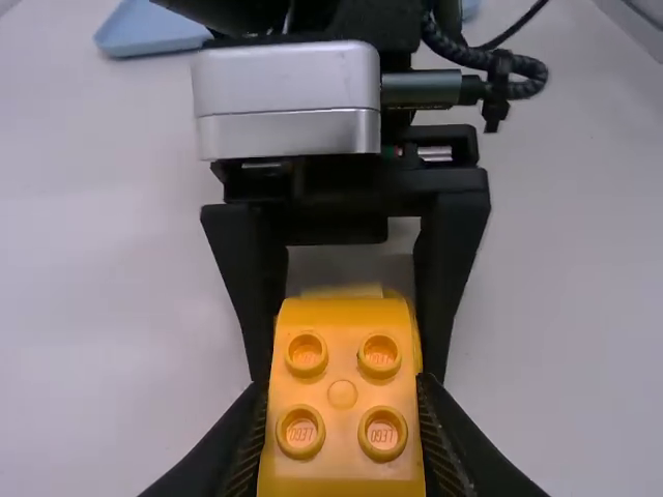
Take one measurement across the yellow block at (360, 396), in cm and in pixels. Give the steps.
Physical size ≈ 3.1 cm
Endpoints: (269, 396), (415, 396)
Apparent size = 415 - 269 = 146 px
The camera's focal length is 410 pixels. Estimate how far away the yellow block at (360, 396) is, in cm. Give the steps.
Distance from the camera = focal length · physical size / apparent size = 410 · 3.1 / 146 = 8.7 cm
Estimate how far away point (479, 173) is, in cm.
13.9
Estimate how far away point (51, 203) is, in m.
0.267
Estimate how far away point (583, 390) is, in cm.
16.4
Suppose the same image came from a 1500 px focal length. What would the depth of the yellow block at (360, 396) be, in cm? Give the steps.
Distance from the camera = focal length · physical size / apparent size = 1500 · 3.1 / 146 = 31.8 cm
